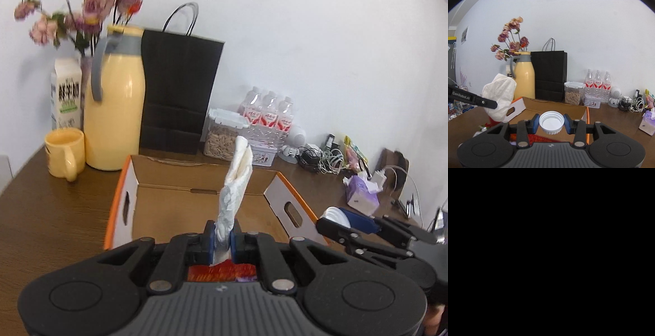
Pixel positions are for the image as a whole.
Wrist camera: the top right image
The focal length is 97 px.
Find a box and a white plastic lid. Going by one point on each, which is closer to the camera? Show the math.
Box: pixel (558, 108), depth ≈ 43.6 cm
White plastic lid: pixel (551, 122), depth ≈ 12.9 cm
Comparison: 12.9 < 43.6
Closer to the camera: white plastic lid
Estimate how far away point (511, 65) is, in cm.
47.8
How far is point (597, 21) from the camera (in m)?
0.490
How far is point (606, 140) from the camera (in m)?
0.054
